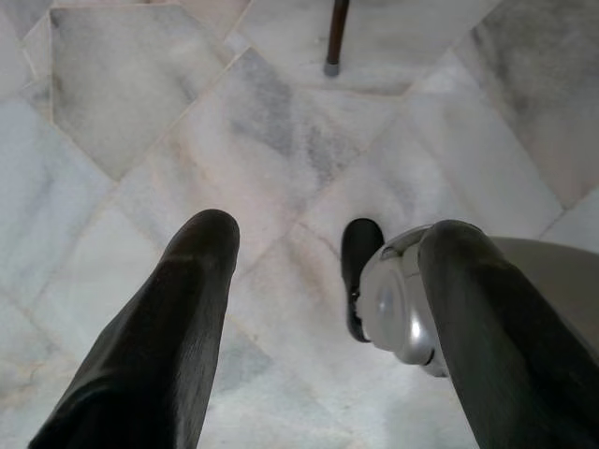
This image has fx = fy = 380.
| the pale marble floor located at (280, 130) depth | 637 mm |
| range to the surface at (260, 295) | 638 mm |
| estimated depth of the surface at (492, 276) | 72 mm |
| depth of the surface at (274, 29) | 638 mm |
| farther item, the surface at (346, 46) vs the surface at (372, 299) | The surface at (346, 46) |
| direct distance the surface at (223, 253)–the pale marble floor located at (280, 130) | 571 mm |
